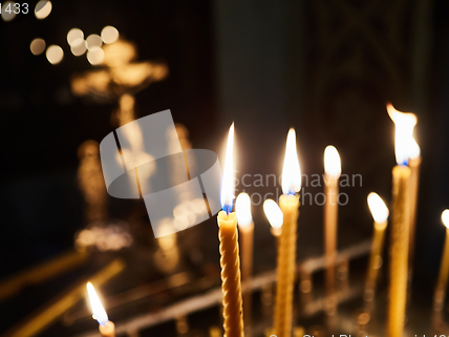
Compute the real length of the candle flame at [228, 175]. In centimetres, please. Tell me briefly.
At full length, the candle flame at [228, 175] measures close to 3.5 centimeters.
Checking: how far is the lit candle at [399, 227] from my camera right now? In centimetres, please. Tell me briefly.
The lit candle at [399, 227] lies at roughly 24.2 centimeters from the camera.
